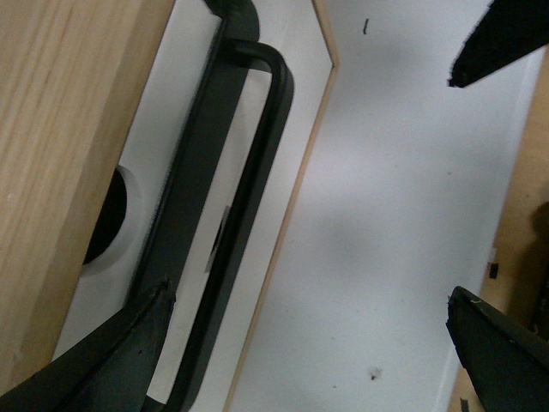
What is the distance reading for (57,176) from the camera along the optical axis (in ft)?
0.342

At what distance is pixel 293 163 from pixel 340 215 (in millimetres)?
58

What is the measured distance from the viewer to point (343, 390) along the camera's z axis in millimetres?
261

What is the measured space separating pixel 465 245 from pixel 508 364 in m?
0.196

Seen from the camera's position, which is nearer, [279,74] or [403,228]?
[279,74]

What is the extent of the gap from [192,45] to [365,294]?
21.3 cm

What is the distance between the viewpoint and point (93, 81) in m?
0.106

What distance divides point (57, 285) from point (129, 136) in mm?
54

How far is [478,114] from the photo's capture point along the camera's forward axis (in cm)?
26.4

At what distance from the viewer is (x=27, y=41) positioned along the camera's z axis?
0.378 feet

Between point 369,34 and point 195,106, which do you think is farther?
point 369,34

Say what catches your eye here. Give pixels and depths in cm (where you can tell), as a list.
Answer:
- handle (258, 172): 13.8 cm
- half-round notch (107, 215)

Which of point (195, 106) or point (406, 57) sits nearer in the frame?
point (195, 106)

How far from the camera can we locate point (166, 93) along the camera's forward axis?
0.129 metres

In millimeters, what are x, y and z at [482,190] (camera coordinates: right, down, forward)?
(156, -16, 254)

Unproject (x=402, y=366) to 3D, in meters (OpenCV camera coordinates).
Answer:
(0.095, 0.115, 0.253)

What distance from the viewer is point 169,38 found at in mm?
124

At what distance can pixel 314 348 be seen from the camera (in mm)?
272
